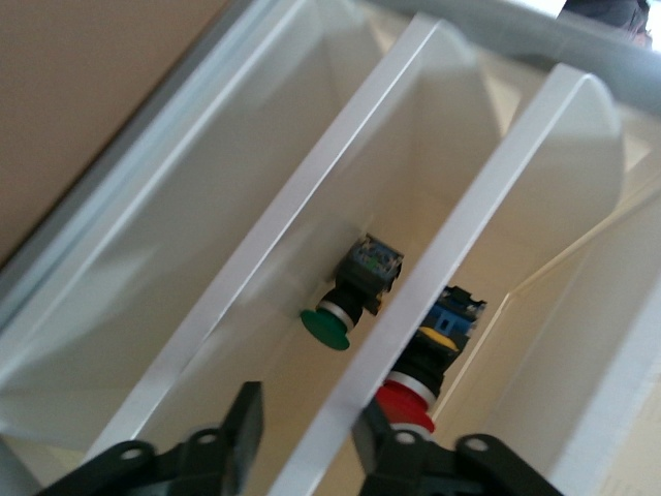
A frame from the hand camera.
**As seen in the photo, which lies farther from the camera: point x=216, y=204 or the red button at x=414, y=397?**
Point x=216, y=204

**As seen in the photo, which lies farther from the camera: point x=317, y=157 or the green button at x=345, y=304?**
The green button at x=345, y=304

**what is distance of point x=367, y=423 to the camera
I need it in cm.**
12.7 centimetres

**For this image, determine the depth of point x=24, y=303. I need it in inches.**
7.0 inches

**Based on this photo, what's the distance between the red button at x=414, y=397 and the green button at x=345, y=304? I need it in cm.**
8.8 centimetres

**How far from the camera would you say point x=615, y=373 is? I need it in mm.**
142 millimetres

